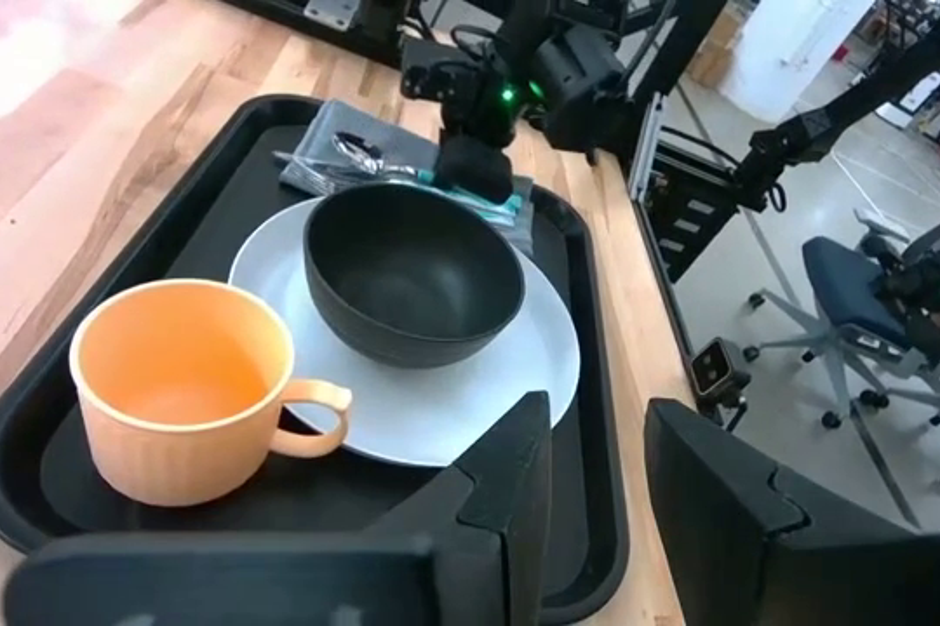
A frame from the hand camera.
In this photo, would you say the grey cloth napkin at (x=409, y=150) is down or up from the cup at (x=181, y=346)?
(A) up
(B) down
A

In this image, would the cup at (x=181, y=346) be right or left of the bowl at (x=413, y=266)?
(A) left
(B) right
A

Which direction in the image, down or up, should the grey cloth napkin at (x=409, y=150) be moved toward the bowl at (x=413, y=266)?
(A) up
(B) down
B

To be at the cup at (x=181, y=346), must the grey cloth napkin at (x=409, y=150) go farther from the camera or closer to it?
(A) farther
(B) closer
B

To bring the cup at (x=181, y=346) to the grey cloth napkin at (x=409, y=150), is the motion to the right or to the left in the image?
(A) left
(B) right
B

So the gripper opens to 0.3 m. Is the bowl at (x=413, y=266) too wide for it?
(A) No
(B) Yes
A

As the camera sees it, how much left or right, up or down, and forward or back does the cup at (x=181, y=346) need to travel to get to the handle at (x=305, y=446)?
(A) 0.059 m to the right; 0.057 m down; 0.018 m forward
(B) 0.059 m to the left; 0.057 m down; 0.018 m forward
(C) 0.059 m to the left; 0.057 m up; 0.018 m forward
(D) 0.059 m to the right; 0.057 m up; 0.018 m forward
A

What is the depth of the bowl at (x=413, y=266) relative to the cup at (x=181, y=346), as seen from the camera: closer or farther?
(A) farther
(B) closer
A

